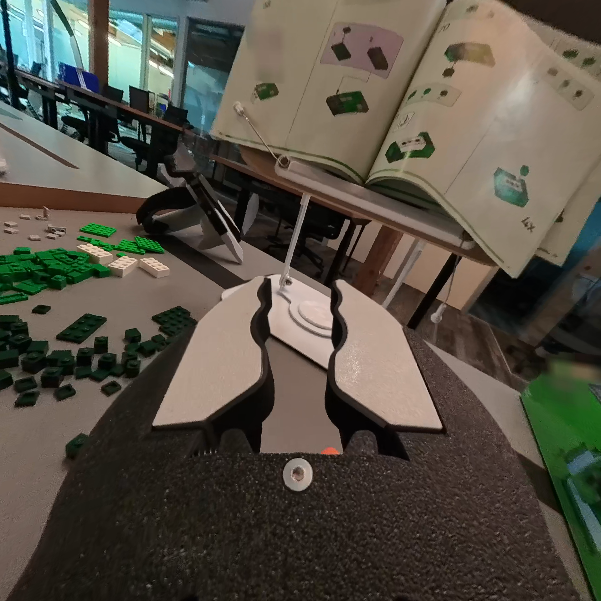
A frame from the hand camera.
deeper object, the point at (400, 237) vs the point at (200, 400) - The point at (400, 237).
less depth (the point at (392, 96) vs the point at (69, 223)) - The point at (392, 96).
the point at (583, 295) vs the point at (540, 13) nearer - The point at (540, 13).
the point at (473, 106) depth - 20.1 centimetres.
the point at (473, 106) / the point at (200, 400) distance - 27.9 centimetres.
